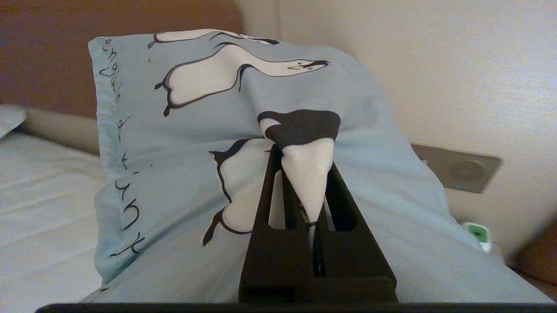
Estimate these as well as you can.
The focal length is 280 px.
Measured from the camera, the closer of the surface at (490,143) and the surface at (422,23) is the surface at (422,23).
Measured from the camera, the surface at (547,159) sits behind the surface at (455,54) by 57 mm.
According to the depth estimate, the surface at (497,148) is 428 mm from the camera.
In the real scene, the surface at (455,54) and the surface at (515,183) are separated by 268 mm, point to point.
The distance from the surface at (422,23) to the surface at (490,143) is 225 mm.
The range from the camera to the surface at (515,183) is 462 mm.
